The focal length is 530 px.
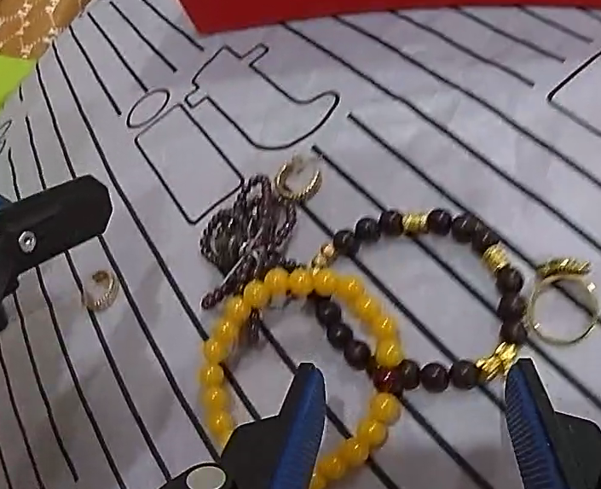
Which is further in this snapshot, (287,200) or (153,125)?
(153,125)

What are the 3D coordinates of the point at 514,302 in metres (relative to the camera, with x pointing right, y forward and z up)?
(0.060, 0.140, -0.017)

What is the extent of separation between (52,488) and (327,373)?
119mm

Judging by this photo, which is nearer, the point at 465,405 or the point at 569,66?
the point at 465,405

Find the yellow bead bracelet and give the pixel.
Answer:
(293, 355)

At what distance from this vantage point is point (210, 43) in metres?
0.27

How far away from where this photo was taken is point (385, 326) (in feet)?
0.47

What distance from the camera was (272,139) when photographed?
21.3 cm

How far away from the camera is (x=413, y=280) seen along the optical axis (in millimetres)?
158

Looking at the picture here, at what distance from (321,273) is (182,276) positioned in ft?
0.22

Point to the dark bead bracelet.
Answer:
[436, 298]

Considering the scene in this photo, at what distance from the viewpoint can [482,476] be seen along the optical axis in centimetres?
12.2

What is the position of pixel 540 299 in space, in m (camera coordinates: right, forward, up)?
(0.068, 0.139, -0.016)

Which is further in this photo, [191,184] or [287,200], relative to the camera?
[191,184]

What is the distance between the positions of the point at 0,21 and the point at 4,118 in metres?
0.14

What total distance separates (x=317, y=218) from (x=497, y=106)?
0.08 m

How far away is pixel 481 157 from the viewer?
0.17m

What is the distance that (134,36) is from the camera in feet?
1.04

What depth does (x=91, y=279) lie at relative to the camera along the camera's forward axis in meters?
0.21
